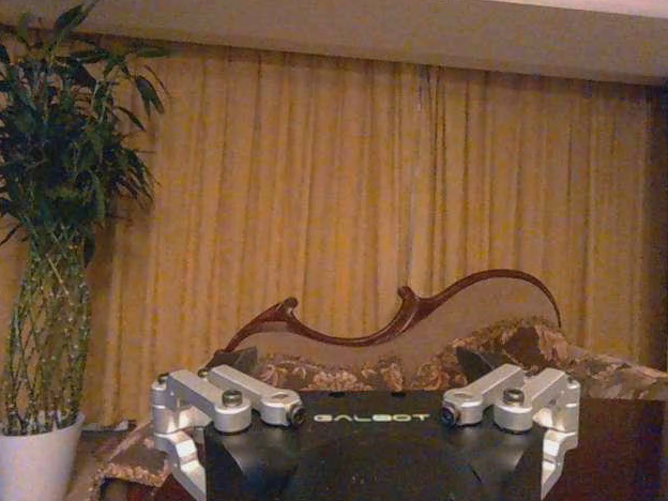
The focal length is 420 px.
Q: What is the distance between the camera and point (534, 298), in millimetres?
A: About 2088 millimetres.
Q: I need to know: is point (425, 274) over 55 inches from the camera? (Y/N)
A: Y.
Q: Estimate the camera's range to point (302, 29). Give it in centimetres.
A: About 221.6 centimetres.
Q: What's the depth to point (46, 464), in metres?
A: About 1.706 metres.
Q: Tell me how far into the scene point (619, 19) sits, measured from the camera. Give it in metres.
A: About 1.941 metres.
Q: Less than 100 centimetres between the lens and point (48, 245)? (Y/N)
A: N.
